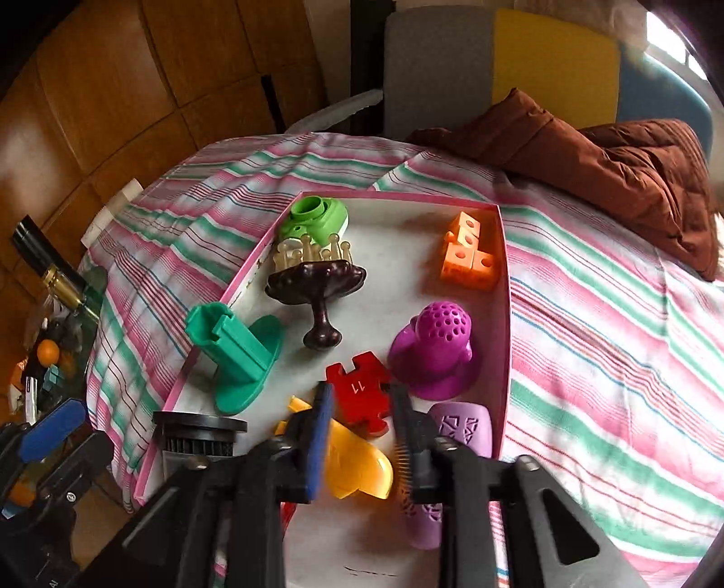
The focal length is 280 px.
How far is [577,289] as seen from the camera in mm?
180

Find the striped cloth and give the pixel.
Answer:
(610, 339)

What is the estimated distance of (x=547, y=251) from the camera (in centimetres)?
19.8

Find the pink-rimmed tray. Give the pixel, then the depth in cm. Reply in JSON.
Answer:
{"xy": [502, 281], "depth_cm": 16.2}

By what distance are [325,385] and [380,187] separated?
23.5 centimetres

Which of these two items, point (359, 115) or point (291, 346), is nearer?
point (291, 346)

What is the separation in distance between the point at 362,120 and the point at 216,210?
79.7 centimetres

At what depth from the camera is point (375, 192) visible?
9.21 inches

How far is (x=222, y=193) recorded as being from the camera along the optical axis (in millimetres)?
367

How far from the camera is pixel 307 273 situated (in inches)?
5.72

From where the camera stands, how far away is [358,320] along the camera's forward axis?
0.189 meters

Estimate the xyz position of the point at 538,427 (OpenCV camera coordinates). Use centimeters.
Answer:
(10.6, 6.6, 13.1)

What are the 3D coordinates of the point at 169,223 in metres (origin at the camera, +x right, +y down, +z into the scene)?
(-0.315, -0.153, 0.362)

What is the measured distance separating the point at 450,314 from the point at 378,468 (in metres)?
0.080

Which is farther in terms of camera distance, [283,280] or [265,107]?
[265,107]

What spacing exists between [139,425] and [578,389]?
1.069 feet

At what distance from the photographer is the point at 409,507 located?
100mm

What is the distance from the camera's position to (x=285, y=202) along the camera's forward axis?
297 millimetres

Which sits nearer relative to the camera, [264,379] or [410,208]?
[264,379]
